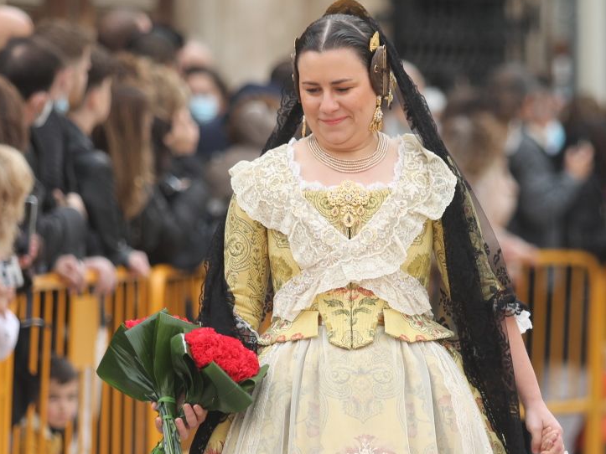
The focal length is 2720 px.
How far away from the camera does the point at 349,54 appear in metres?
6.31

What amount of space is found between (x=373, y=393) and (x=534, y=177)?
7.92 metres

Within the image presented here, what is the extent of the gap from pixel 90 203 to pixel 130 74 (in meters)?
0.99

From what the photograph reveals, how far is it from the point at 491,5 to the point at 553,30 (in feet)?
3.51

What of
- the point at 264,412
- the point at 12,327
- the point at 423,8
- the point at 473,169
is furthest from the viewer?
the point at 423,8

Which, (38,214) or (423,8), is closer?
(38,214)

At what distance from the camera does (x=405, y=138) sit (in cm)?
657

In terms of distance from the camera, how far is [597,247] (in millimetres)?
14080

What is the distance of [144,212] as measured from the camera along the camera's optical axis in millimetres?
10883

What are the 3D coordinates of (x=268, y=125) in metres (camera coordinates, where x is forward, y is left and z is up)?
(12.04, 0.15, 0.45)

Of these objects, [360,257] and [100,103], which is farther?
[100,103]

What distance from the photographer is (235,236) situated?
6.48 m

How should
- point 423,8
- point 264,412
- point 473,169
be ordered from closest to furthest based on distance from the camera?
point 264,412 < point 473,169 < point 423,8

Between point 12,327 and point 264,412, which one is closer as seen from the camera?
point 264,412

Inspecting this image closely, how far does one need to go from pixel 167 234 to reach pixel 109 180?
2.00 ft

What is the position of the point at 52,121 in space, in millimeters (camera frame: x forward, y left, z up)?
(10364, 946, 400)

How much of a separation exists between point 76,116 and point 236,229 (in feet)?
14.0

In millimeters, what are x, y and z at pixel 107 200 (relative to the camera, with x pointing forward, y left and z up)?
(10421, 743, 100)

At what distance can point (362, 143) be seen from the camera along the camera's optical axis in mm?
6442

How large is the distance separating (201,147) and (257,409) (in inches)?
258

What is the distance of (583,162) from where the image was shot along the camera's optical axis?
14224mm

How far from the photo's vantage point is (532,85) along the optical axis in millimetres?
15026

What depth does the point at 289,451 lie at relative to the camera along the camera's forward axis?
6.20m
